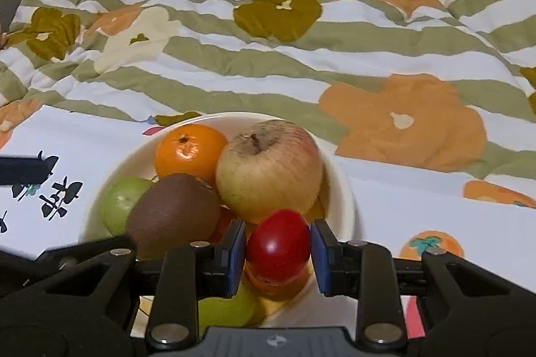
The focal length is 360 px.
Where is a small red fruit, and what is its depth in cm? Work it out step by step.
Position in the image: (278, 245)
Endpoints: (277, 211), (277, 284)
Span in the image = 284 - 211 = 73 px
Real span: about 2.8 cm
Depth = focal length * real span / span in the image = 360 * 2.8 / 73 = 13.8 cm
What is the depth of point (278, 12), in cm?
85.2
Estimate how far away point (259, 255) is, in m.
0.127
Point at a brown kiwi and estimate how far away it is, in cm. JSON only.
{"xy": [178, 212], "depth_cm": 20.4}
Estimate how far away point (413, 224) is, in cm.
24.6
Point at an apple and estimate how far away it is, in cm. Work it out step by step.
Position in the image: (270, 168)
Endpoints: (216, 182), (321, 159)
Span in the image = sqrt((321 - 216)^2 + (182 - 159)^2) = 107 px
Real span: about 6.9 cm
Depth = focal length * real span / span in the image = 360 * 6.9 / 107 = 23.2 cm
